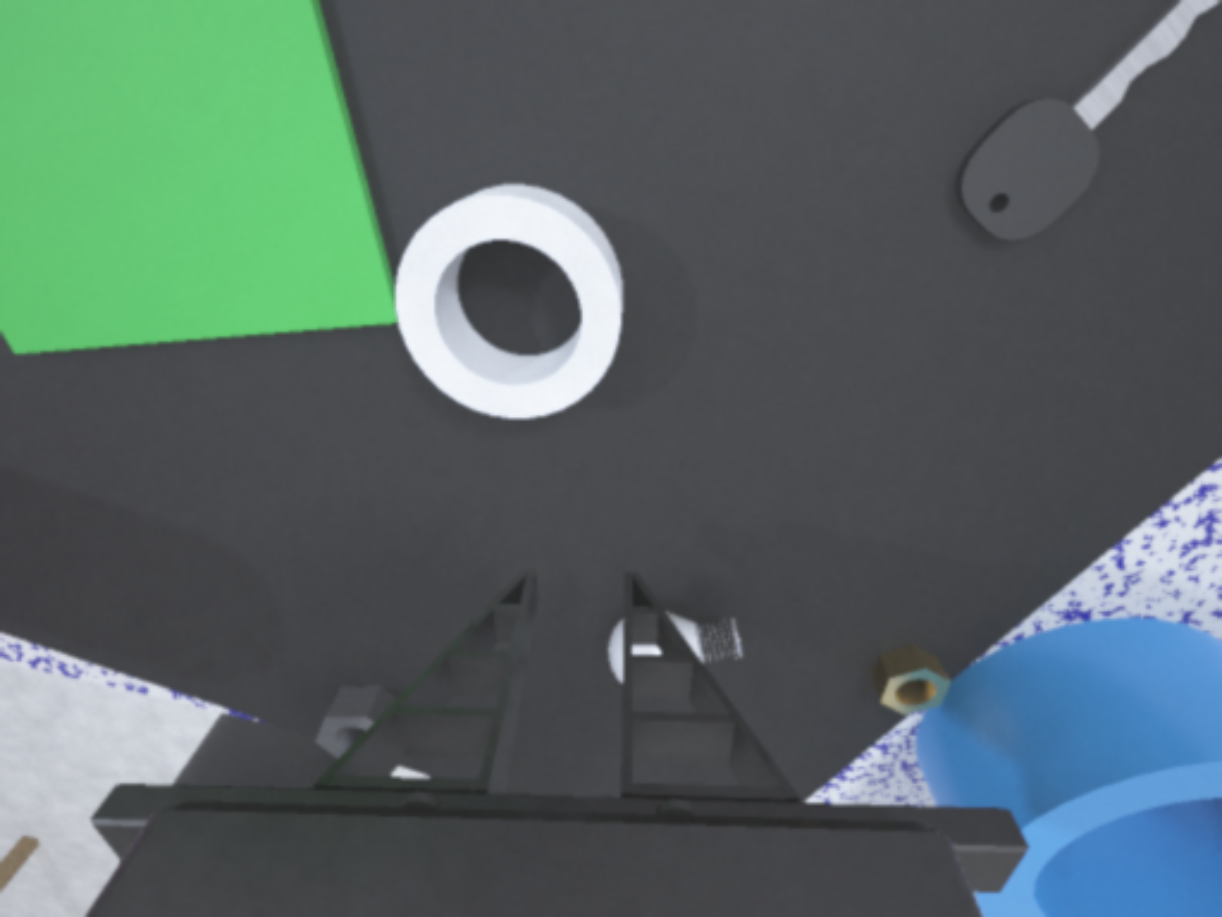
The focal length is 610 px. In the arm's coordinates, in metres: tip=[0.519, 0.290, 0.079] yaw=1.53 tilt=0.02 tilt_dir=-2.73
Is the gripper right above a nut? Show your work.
Nut: at (910, 667)
Going straight down, the gripper lands at: (593, 479)
Gap right in the picture: about 0.101 m
Gap up in the picture: about -0.063 m
Picture right, in the arm's axes = (cos(yaw), sin(yaw)) = (cos(1.53), sin(1.53)) = (0.041, 0.999)
Picture up, in the arm's axes = (-sin(yaw), cos(yaw)) = (-0.999, 0.041)
Move = gap right * picture right + gap up * picture up = 0.101 * (0.041, 0.999) + (-0.063) * (-0.999, 0.041) = (0.067, 0.098) m
Target = tip + move = (0.519, 0.290) + (0.067, 0.098) = (0.586, 0.388) m
Distance to move = sqrt(0.067^2 + 0.098^2) = 0.119 m
Lined up (within 0.02 m)? 0.119 >= 0.02, so no
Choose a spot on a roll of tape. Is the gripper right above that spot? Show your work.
Roll of tape: at (464, 347)
Going straight down, the gripper lands at: (593, 479)
Gap right in the picture: about -0.029 m
Gap up in the picture: about 0.043 m
Picture right, in the arm's axes = (cos(yaw), sin(yaw)) = (cos(1.53), sin(1.53)) = (0.041, 0.999)
Picture up, in the arm's axes = (-sin(yaw), cos(yaw)) = (-0.999, 0.041)
Move = gap right * picture right + gap up * picture up = -0.029 * (0.041, 0.999) + 0.043 * (-0.999, 0.041) = (-0.044, -0.027) m
Target = tip + move = (0.519, 0.290) + (-0.044, -0.027) = (0.475, 0.263) m
Distance to move = sqrt((-0.044)^2 + (-0.027)^2) = 0.052 m
Lined up (within 0.02 m)? 0.052 >= 0.02, so no
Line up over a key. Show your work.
Key: at (1056, 139)
Going straight down, the gripper lands at: (593, 479)
Gap right in the picture: about 0.097 m
Gap up in the picture: about 0.086 m
Picture right, in the arm's axes = (cos(yaw), sin(yaw)) = (cos(1.53), sin(1.53)) = (0.041, 0.999)
Picture up, in the arm's axes = (-sin(yaw), cos(yaw)) = (-0.999, 0.041)
Move = gap right * picture right + gap up * picture up = 0.097 * (0.041, 0.999) + 0.086 * (-0.999, 0.041) = (-0.082, 0.100) m
Target = tip + move = (0.519, 0.290) + (-0.082, 0.100) = (0.437, 0.390) m
Distance to move = sqrt((-0.082)^2 + 0.100^2) = 0.129 m
Lined up before the move (within 0.02 m)? 0.129 >= 0.02, so no
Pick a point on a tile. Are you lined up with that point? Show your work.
Tile: at (177, 175)
Going straight down, the gripper lands at: (593, 479)
Gap right in the picture: about -0.090 m
Gap up in the picture: about 0.078 m
Picture right, in the arm's axes = (cos(yaw), sin(yaw)) = (cos(1.53), sin(1.53)) = (0.041, 0.999)
Picture up, in the arm's axes = (-sin(yaw), cos(yaw)) = (-0.999, 0.041)
Move = gap right * picture right + gap up * picture up = -0.090 * (0.041, 0.999) + 0.078 * (-0.999, 0.041) = (-0.082, -0.087) m
Target = tip + move = (0.519, 0.290) + (-0.082, -0.087) = (0.437, 0.203) m
Distance to move = sqrt((-0.082)^2 + (-0.087)^2) = 0.120 m
Lined up (within 0.02 m)? 0.120 >= 0.02, so no
